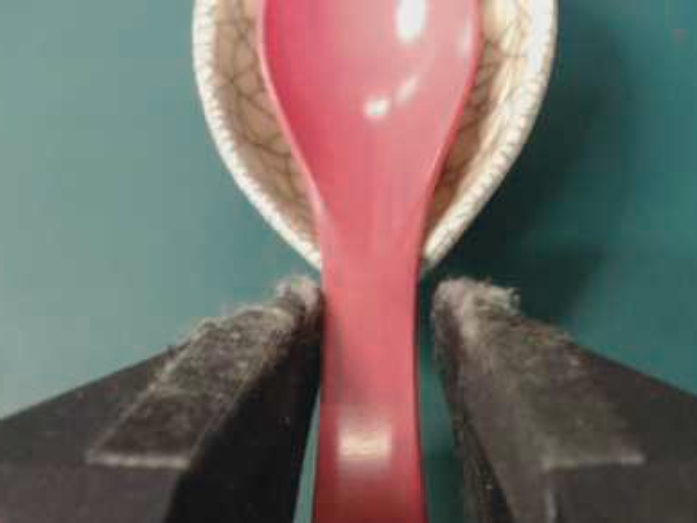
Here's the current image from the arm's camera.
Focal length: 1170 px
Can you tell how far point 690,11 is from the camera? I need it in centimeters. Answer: 23.0cm.
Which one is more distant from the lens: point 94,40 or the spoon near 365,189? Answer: Point 94,40.
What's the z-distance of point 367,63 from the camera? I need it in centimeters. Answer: 20.0cm.
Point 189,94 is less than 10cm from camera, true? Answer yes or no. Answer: No.
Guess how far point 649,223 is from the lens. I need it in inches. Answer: 8.2in.
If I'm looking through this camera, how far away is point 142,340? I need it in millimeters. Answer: 208mm.
